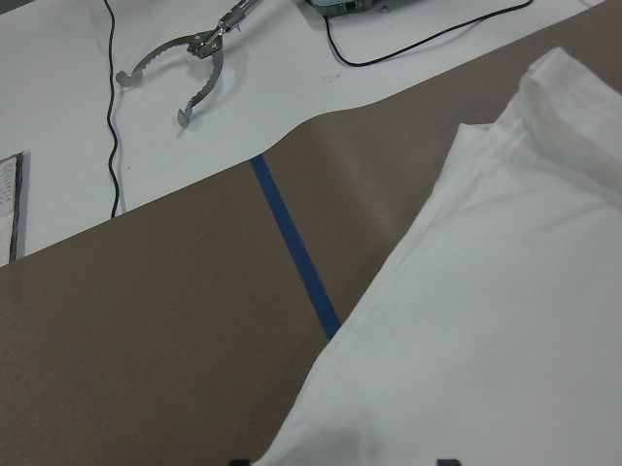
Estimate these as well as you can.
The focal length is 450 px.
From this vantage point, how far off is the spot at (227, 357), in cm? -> I'd say 25.5 centimetres.
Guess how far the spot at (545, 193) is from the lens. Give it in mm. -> Estimated at 271 millimetres.
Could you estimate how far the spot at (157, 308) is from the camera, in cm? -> Depth: 28.1 centimetres.
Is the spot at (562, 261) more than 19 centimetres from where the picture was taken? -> Yep
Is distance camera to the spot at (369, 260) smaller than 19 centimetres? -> Nope
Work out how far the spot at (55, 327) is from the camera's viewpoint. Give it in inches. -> Its depth is about 11.4 inches.
